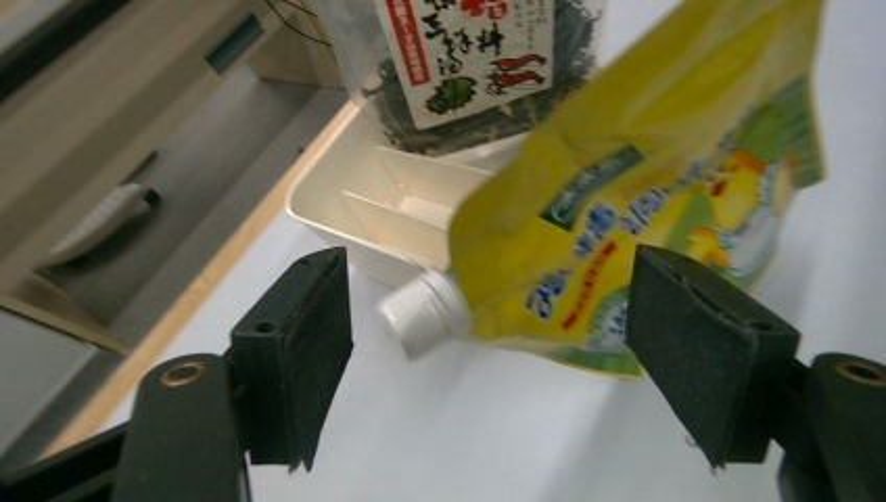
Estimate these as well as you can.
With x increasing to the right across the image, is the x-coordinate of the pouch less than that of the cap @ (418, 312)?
No.
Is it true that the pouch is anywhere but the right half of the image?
No.
